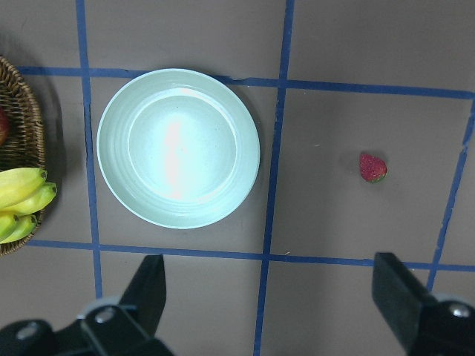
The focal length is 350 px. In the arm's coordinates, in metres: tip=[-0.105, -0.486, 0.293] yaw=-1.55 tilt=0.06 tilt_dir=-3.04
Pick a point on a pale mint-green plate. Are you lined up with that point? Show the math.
Pale mint-green plate: at (179, 153)
Where the gripper would land: (256, 149)
Error right in the picture ≈ -0.096 m
Error up in the picture ≈ -0.007 m
Picture right, in the arm's axes = (cos(yaw), sin(yaw)) = (cos(-1.55), sin(-1.55)) = (0.021, -1.000)
Picture up, in the arm's axes = (-sin(yaw), cos(yaw)) = (1.000, 0.021)
Move = error right · picture right + error up · picture up = -0.096 · (0.021, -1.000) + (-0.007) · (1.000, 0.021) = (-0.009, 0.096) m
Goal = tip + move = (-0.105, -0.486) + (-0.009, 0.096) = (-0.114, -0.390) m
Distance to move = √((-0.009)² + 0.096²) = 0.096 m
Lined up (within 0.02 m)? 0.096 ≥ 0.02, so no
